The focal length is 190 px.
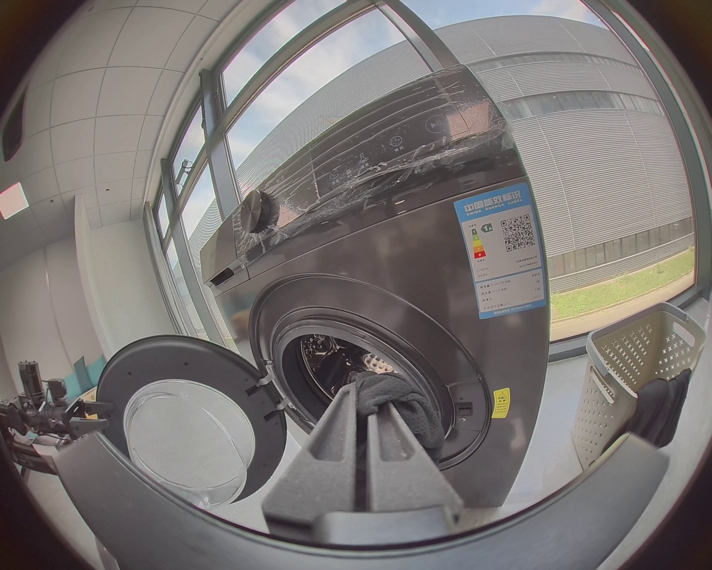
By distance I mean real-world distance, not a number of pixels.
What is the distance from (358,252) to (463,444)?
1.079 feet

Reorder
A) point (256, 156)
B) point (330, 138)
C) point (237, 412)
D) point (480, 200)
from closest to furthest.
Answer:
point (480, 200) → point (330, 138) → point (237, 412) → point (256, 156)

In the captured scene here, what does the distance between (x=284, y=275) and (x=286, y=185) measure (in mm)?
121

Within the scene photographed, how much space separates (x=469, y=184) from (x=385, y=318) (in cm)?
16.1

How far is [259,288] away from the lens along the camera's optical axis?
11.84 inches

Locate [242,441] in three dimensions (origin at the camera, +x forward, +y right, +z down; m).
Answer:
(0.320, -0.259, 0.358)

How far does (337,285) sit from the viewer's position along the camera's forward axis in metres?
0.231

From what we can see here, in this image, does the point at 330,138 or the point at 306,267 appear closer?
the point at 330,138

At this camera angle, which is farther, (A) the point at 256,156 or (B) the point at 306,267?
(A) the point at 256,156

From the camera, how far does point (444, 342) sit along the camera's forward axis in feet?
0.634

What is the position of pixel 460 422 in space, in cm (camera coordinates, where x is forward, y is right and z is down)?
(21.5, 14.7, 19.6)

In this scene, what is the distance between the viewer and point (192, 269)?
207.4 cm

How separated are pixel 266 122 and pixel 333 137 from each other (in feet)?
4.655

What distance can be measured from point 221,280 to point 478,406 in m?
0.500

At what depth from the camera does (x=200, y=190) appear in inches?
61.96

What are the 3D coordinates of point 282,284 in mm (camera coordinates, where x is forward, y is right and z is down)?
(274, -109, 0)

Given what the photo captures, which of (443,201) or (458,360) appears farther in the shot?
(458,360)

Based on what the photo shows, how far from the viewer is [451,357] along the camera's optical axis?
0.195m

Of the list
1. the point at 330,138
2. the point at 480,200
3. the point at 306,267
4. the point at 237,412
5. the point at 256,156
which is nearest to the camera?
the point at 480,200

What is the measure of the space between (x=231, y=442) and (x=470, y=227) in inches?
22.64

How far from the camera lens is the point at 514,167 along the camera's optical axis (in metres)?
0.115

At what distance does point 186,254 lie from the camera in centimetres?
204.1

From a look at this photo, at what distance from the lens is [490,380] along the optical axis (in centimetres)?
17.6
